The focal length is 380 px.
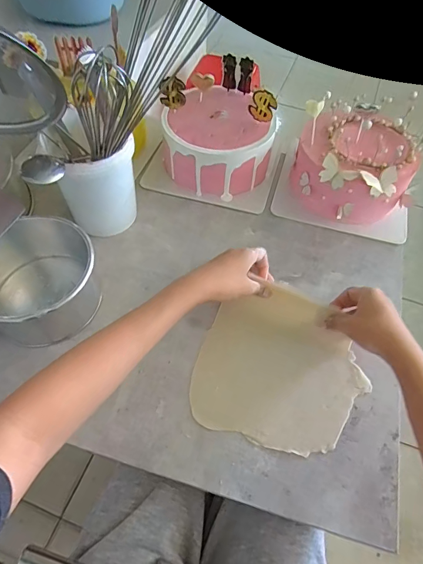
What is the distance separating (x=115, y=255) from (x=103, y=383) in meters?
0.248

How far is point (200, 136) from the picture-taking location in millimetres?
564

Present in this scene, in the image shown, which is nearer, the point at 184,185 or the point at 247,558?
the point at 247,558

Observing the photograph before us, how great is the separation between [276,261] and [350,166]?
0.171 m

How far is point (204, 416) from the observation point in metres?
0.426

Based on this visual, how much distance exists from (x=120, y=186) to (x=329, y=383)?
0.360m

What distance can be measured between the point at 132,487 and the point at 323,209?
455 mm

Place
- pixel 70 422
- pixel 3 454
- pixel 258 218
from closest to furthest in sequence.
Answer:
pixel 3 454, pixel 70 422, pixel 258 218

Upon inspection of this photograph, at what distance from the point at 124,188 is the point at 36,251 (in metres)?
0.150

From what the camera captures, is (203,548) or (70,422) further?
(203,548)

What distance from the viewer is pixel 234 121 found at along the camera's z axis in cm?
58.3

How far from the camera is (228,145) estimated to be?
55.6 cm

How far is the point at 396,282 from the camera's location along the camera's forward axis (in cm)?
53.0

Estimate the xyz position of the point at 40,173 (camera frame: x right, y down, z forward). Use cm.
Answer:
(-18.9, -12.1, 41.8)

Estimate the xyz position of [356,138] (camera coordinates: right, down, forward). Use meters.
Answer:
(0.217, -0.216, 0.566)

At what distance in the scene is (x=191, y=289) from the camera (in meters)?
0.393

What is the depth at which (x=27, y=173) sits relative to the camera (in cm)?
41.4

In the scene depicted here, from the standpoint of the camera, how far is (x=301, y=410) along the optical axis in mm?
433

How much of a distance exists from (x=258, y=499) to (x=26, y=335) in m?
0.319

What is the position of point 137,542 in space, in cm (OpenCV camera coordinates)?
(-7.9, 28.0, 40.5)

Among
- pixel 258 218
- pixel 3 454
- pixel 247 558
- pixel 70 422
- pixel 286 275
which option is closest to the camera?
pixel 3 454

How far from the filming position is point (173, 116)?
1.933ft

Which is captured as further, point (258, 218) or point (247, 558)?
point (258, 218)
